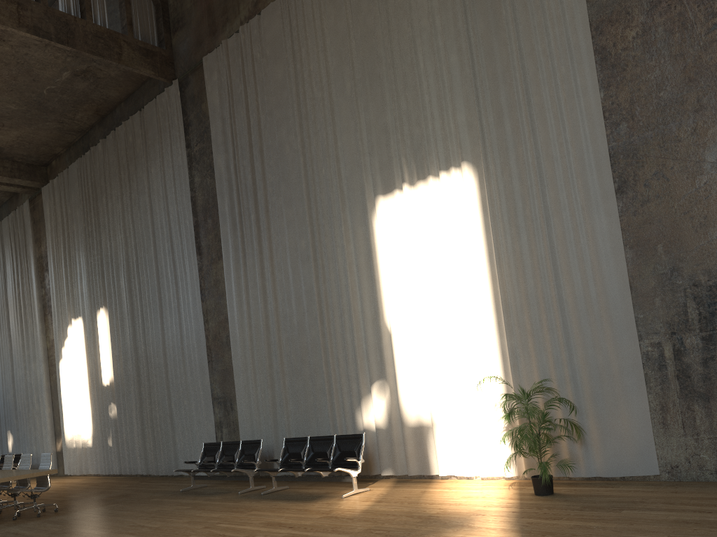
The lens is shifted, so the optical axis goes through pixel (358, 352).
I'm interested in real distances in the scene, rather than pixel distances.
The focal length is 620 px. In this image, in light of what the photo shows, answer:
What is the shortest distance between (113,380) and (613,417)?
41.4ft

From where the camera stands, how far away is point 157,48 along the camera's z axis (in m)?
13.5

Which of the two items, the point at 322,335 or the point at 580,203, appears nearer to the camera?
the point at 580,203

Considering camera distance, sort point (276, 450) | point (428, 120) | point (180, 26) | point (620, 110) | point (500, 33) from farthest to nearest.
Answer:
point (180, 26) > point (276, 450) > point (428, 120) > point (500, 33) > point (620, 110)

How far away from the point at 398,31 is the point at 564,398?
6.07 metres

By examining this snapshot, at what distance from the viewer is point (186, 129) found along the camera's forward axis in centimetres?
1351

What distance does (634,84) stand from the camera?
719cm

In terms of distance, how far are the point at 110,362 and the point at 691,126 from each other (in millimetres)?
13816

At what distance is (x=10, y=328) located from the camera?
20586mm

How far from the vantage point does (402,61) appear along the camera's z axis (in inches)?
363

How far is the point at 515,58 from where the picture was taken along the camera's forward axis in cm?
802

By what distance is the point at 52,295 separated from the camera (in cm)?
1824

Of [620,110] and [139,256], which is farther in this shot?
[139,256]

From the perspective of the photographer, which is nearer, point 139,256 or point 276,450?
point 276,450

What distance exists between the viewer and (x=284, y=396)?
11.2 meters

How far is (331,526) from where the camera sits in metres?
6.75

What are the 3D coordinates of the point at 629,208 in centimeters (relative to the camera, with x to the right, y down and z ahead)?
(320, -169, 727)

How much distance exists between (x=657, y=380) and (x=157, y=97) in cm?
1215

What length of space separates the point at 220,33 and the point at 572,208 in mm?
8812

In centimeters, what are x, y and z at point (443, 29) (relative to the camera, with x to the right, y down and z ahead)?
(120, -456, 871)

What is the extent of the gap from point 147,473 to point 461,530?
10770mm

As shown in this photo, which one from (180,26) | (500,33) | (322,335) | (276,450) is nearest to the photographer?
(500,33)

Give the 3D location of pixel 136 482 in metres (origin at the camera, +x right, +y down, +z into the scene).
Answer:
(-5.08, 3.00, 14.11)
